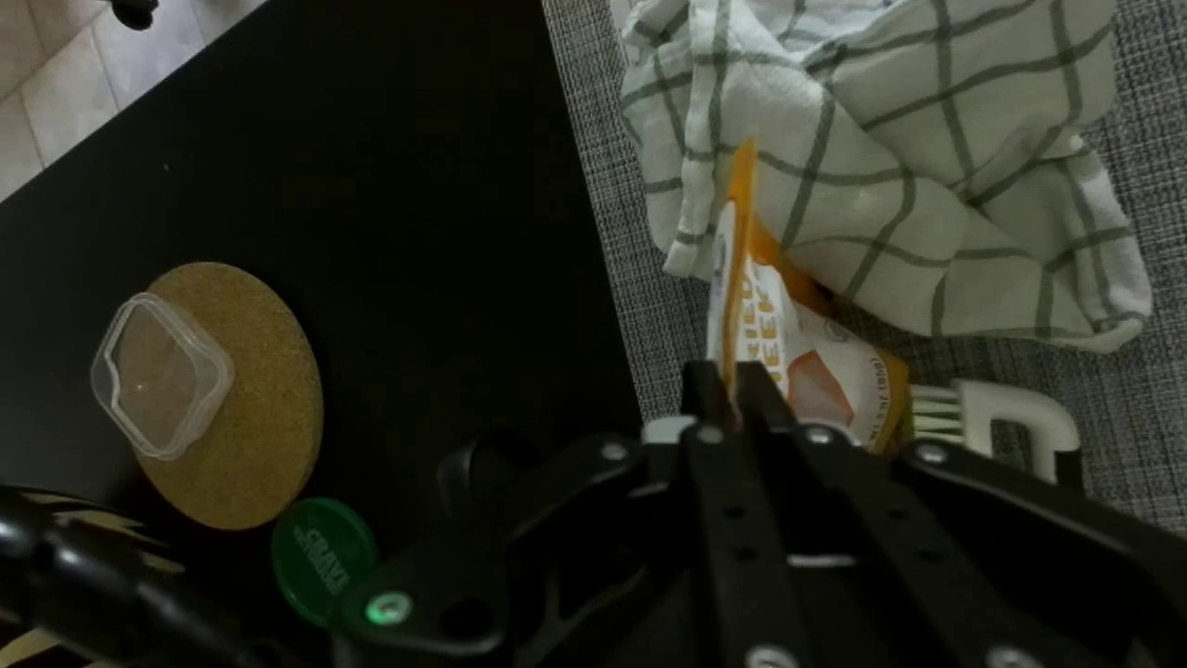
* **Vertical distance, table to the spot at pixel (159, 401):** 37 millimeters.
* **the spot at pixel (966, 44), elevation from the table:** 81 millimeters.
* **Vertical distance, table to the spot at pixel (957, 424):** 23 millimeters.
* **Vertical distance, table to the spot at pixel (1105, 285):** 24 millimeters.
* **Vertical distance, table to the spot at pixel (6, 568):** 245 millimeters.
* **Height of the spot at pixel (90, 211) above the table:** 0 millimeters.
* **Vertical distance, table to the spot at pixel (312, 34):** 0 millimeters.
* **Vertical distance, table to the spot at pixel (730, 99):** 85 millimeters.
